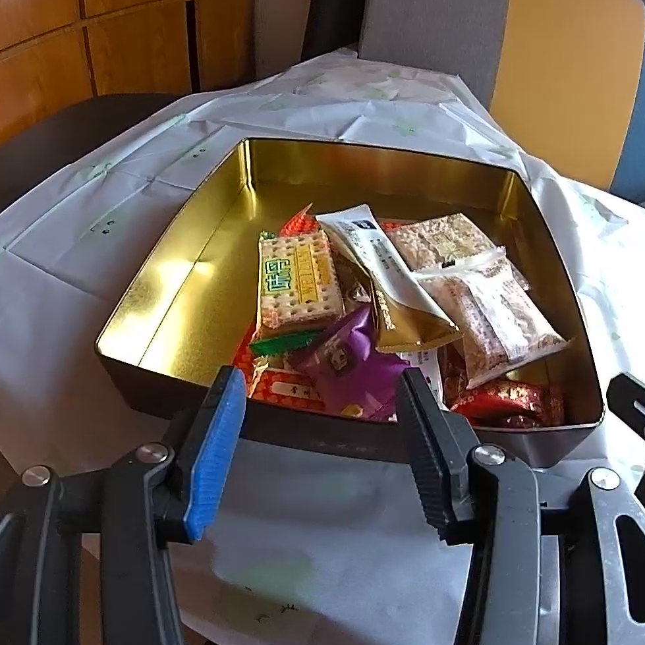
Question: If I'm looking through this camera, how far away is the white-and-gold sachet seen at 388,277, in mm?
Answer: Around 237 millimeters.

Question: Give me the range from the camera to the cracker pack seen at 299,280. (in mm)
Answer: Around 251 millimeters.

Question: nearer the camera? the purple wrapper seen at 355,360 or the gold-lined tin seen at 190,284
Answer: The purple wrapper.

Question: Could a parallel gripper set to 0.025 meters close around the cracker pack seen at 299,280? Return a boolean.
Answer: False

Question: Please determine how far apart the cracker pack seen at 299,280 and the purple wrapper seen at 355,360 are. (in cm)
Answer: Around 7.8 centimeters.

